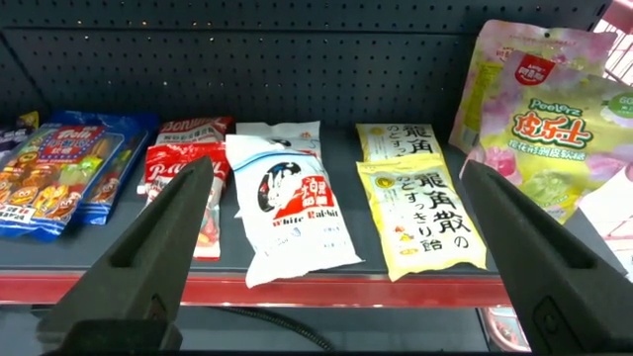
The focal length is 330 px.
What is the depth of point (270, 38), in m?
0.415
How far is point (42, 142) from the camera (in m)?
0.431
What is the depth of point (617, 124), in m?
0.295
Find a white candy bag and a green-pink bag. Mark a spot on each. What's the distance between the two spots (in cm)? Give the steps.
White candy bag: at (287, 198), depth ≈ 35.7 cm
Green-pink bag: at (544, 118), depth ≈ 32.5 cm
Difference across the image ≈ 27.4 cm
Depth difference = 35.7 − 32.5 = 3.2 cm
Straight-line distance = √(difference across the image² + depth difference²) = √(27.4² + 3.2²) = 27.6 cm
